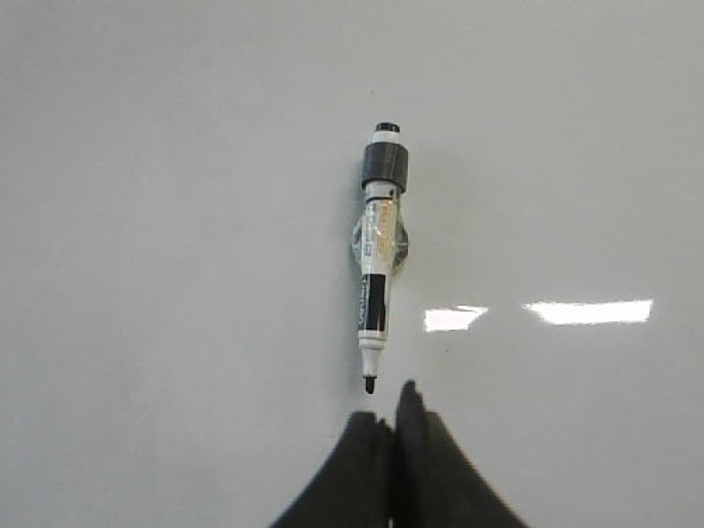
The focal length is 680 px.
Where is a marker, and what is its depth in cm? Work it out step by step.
Position in the image: (379, 233)
Endpoints: (380, 123), (380, 355)
Size in pixels = 355 - 123 = 232 px
True size: about 11.9 cm
Distance = focal length * true size / size in pixels = 680 * 11.9 / 232 = 34.9 cm
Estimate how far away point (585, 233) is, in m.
0.368
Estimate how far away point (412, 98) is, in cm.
37.8
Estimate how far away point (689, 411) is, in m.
0.355
